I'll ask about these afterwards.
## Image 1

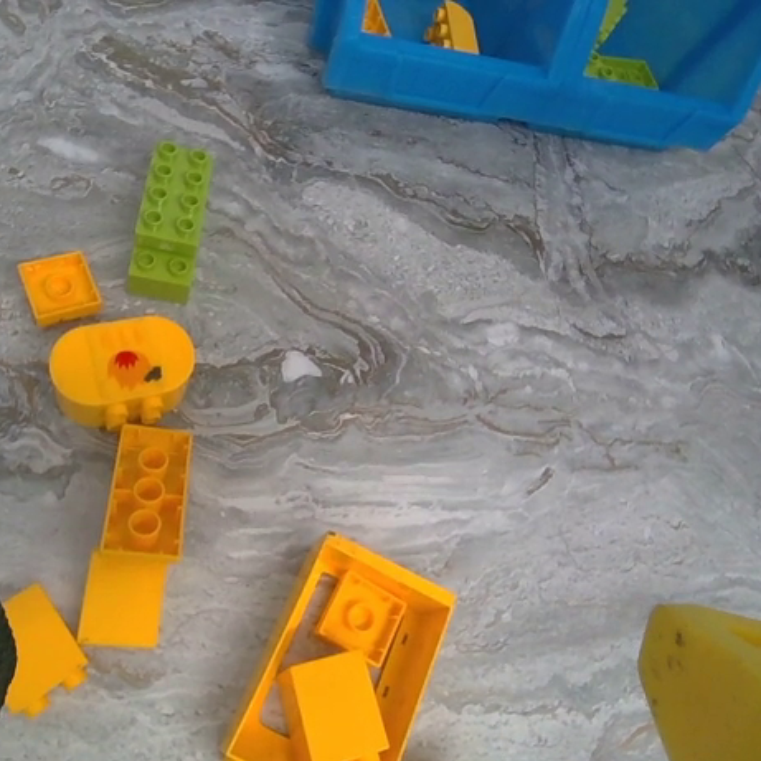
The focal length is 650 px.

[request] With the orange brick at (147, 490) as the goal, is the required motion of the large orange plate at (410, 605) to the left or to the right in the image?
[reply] left
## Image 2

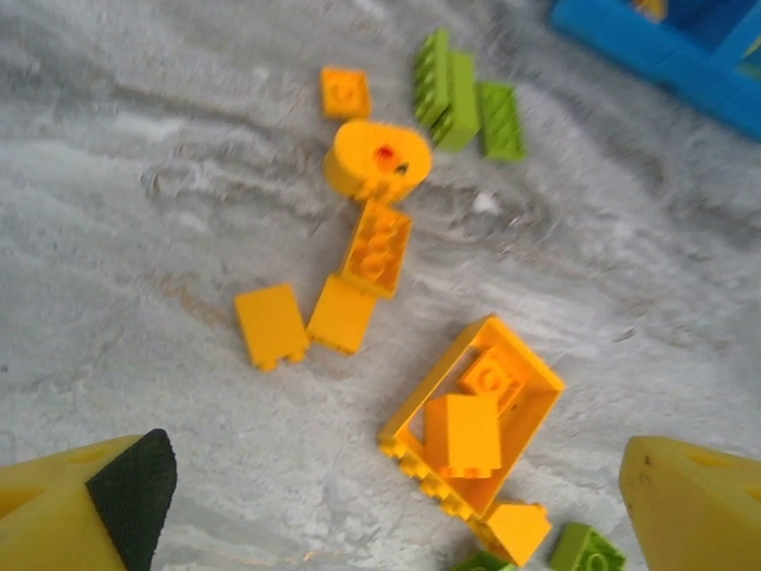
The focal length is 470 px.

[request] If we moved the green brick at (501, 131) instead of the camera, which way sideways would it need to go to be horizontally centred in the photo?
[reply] left
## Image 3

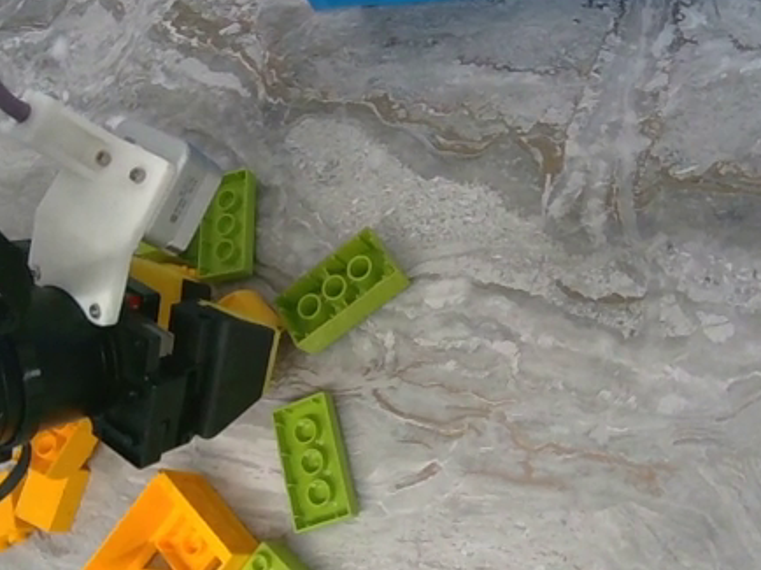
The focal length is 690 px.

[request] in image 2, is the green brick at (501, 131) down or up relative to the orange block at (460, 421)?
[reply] up
